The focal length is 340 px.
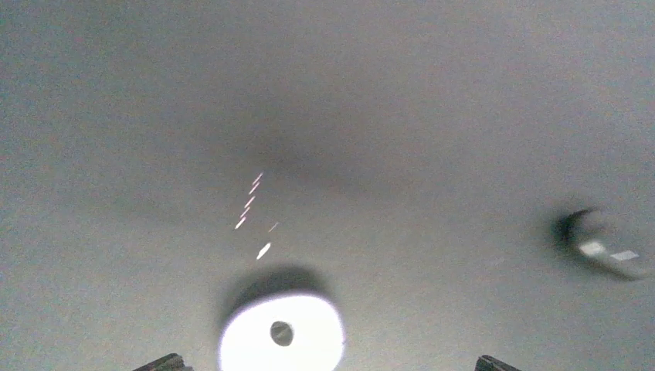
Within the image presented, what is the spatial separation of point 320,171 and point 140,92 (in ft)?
0.367

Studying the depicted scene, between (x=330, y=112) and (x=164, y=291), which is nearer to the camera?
(x=164, y=291)

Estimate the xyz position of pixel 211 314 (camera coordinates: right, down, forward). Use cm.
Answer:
(-6.4, 6.8, 18.1)

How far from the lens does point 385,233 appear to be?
21.1cm

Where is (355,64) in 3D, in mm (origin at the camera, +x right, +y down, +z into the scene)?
(17, -82, 223)

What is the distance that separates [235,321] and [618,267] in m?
0.249

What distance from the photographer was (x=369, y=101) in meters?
0.221

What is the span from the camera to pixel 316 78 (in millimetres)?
215

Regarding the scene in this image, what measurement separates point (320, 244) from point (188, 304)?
0.078 metres

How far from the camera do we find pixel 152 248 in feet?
0.586

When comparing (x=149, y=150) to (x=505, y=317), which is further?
(x=505, y=317)

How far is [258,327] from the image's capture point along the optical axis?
16.4cm

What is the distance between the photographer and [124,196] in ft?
0.588

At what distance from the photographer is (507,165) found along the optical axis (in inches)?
9.43

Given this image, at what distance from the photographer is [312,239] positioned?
200 mm

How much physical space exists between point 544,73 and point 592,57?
0.056 metres

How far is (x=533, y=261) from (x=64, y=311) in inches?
11.13

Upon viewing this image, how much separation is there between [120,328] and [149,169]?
84mm

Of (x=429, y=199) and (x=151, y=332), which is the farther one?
(x=429, y=199)

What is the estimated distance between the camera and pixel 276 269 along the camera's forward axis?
19.2cm

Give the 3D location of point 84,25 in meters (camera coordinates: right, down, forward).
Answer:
(-0.138, -0.092, 0.187)
